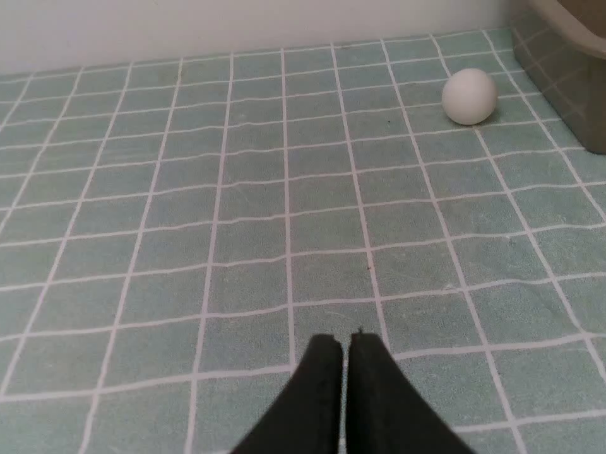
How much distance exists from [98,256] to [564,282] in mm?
255

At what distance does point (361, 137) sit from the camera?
0.41m

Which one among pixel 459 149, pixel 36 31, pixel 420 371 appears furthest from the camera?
pixel 36 31

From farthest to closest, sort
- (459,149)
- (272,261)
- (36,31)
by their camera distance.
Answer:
1. (36,31)
2. (459,149)
3. (272,261)

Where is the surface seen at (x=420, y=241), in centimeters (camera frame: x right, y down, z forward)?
(6.7, 0.8, 32.3)

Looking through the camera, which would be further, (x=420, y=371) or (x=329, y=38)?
(x=329, y=38)

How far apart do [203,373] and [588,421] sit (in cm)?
16.8

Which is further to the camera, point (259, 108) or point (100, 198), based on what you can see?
point (259, 108)

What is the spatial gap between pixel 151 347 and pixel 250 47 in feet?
1.15

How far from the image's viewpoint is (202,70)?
51.0 centimetres

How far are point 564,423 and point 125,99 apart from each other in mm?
397

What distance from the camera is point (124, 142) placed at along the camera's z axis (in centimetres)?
42.4

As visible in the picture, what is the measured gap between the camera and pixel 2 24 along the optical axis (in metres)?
0.52

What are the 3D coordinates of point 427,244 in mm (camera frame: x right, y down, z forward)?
(71, 10, 320)

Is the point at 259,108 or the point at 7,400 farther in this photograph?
the point at 259,108

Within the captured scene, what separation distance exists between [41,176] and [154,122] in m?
0.09

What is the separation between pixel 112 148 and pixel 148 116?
46 mm

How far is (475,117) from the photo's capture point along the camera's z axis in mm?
406

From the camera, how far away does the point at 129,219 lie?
0.35m

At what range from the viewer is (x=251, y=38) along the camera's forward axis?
54.0 cm

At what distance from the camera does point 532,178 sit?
14.24 inches

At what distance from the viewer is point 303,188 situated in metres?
0.37

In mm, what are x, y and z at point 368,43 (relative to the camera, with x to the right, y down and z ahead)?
(62, -173, 536)
